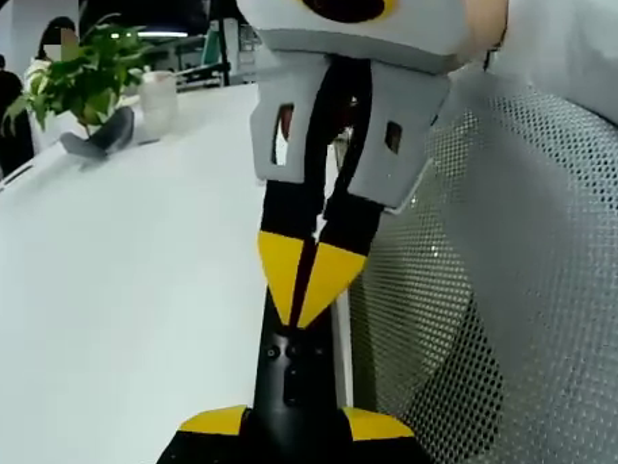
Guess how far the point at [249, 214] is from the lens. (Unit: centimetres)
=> I'd say 26 cm.
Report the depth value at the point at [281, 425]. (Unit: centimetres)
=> About 9 cm from the camera.
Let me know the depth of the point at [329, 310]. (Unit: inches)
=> 6 in.
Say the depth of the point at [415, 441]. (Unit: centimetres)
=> It's roughly 7 cm from the lens.
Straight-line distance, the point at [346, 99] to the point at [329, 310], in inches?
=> Roughly 4 in.
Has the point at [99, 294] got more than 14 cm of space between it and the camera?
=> Yes
